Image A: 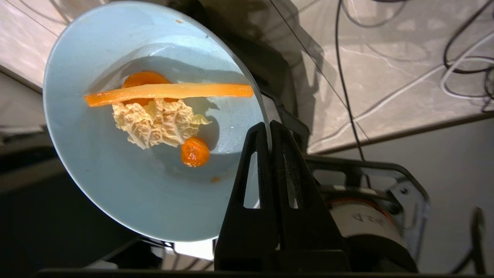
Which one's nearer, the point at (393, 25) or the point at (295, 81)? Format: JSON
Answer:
{"value": "point at (393, 25)"}
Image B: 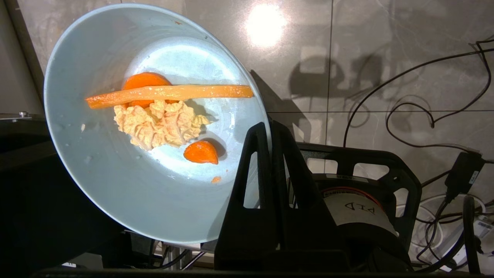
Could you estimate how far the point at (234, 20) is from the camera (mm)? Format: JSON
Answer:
{"value_mm": 720}
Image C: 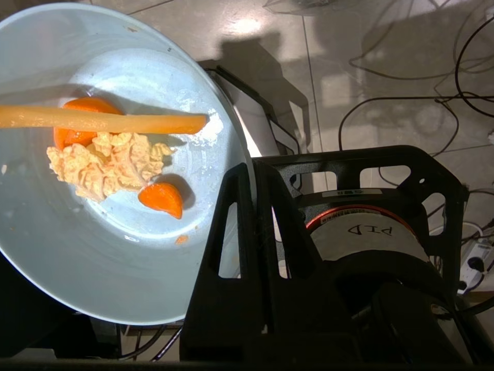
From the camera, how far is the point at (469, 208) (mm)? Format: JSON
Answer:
{"value_mm": 1147}
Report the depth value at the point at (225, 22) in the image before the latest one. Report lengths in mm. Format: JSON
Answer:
{"value_mm": 726}
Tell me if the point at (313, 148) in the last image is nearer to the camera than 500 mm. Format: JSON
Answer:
{"value": false}
